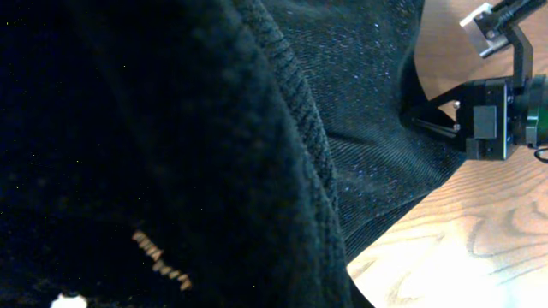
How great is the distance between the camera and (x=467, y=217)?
1.180 ft

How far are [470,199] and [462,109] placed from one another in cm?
18.1

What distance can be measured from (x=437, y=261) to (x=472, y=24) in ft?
0.840

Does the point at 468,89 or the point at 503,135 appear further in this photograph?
the point at 468,89

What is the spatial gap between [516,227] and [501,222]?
0.037 m

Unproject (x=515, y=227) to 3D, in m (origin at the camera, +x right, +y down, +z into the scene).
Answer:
(0.346, 0.105, 0.398)

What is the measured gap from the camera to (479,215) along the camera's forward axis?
0.370 meters

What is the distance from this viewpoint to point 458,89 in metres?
0.250

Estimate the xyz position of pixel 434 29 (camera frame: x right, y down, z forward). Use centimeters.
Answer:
(22.1, -17.4, 38.4)

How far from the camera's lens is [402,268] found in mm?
304

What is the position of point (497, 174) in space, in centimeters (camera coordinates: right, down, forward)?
(32.3, 2.9, 40.0)

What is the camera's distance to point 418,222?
1.061ft

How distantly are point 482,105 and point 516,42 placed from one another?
60 millimetres

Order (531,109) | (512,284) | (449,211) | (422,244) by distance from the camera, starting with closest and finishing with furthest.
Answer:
1. (531,109)
2. (422,244)
3. (449,211)
4. (512,284)

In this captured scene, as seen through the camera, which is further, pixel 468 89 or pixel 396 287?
pixel 396 287

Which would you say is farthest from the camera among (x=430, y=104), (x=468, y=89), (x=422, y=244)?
(x=422, y=244)

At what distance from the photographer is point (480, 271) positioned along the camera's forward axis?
35.6cm

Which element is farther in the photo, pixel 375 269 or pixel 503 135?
pixel 375 269

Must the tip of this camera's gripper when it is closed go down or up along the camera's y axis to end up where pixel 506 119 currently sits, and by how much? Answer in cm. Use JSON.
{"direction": "up", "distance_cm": 6.2}

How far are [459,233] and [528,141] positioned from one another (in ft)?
0.558

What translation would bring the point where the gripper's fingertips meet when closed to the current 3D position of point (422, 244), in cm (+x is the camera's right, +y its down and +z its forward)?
(17.1, 7.1, 22.5)

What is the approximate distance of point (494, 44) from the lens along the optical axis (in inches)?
9.09

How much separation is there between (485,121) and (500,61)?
1.019 ft

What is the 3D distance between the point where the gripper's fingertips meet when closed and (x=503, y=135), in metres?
0.225

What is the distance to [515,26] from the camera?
0.225m

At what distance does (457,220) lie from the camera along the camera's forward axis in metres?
0.351
